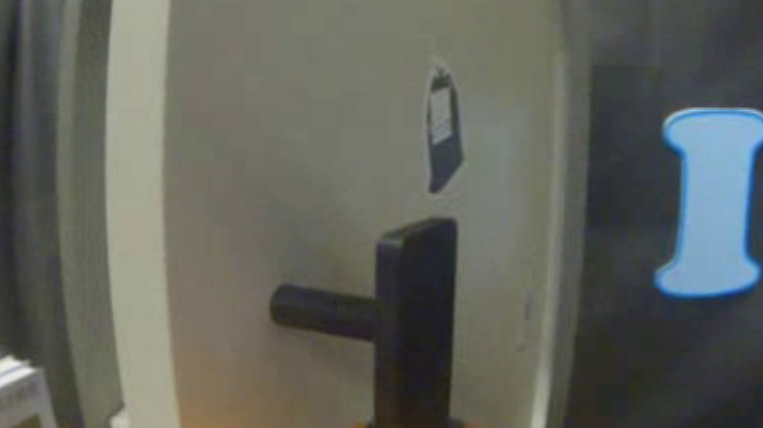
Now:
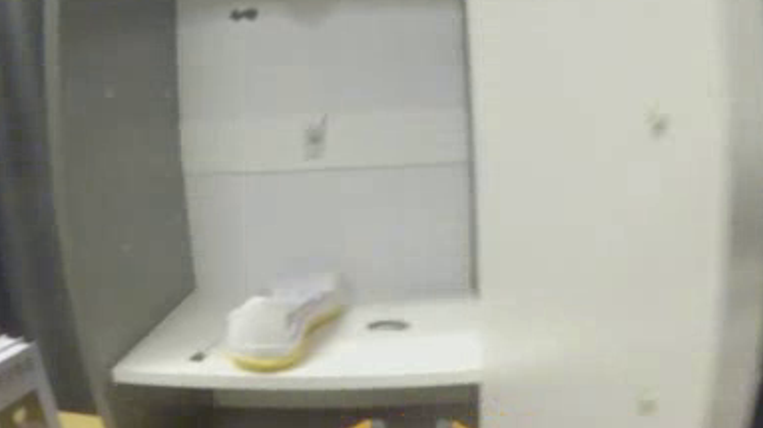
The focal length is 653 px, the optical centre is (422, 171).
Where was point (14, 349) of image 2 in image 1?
[19, 373]
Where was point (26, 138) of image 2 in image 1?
[55, 152]
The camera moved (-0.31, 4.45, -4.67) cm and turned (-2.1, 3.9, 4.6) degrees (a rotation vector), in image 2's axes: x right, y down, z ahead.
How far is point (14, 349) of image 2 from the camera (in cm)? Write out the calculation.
Match in image 1: (19, 373)
Lens distortion: too large to triangulate
Depth ~ 69.9 cm
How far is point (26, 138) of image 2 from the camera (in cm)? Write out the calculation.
Match in image 1: (55, 152)
Lens distortion: too large to triangulate
Depth ~ 95.9 cm
